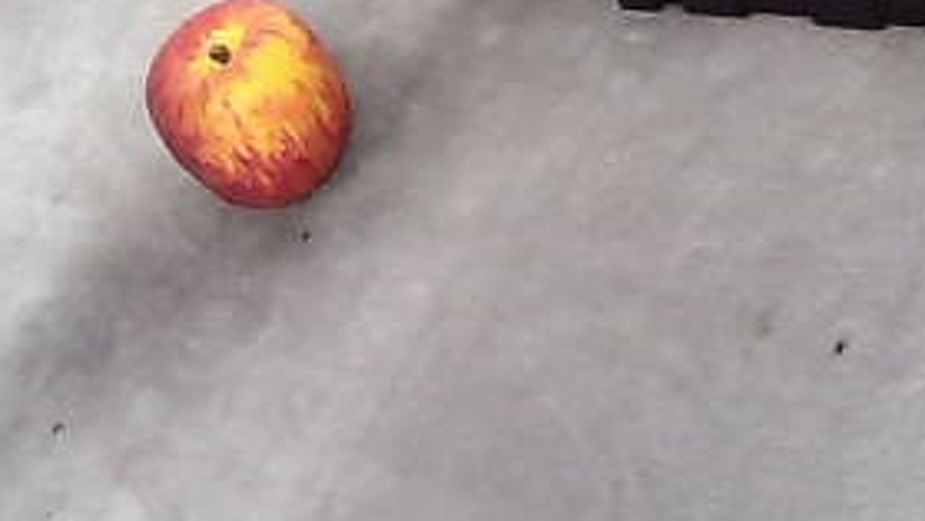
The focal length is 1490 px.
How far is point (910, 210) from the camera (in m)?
0.448
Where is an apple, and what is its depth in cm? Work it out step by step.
Position in the image: (246, 91)
Opposite edges: (179, 29), (326, 177)
Span in the image = sqrt((326 - 179)^2 + (177 - 29)^2) = 209 px
Physical span ≈ 7.8 cm
Distance from the camera = focal length * physical span / span in the image = 1490 * 7.8 / 209 = 55.6 cm
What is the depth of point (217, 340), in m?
0.559
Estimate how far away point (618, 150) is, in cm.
51.4
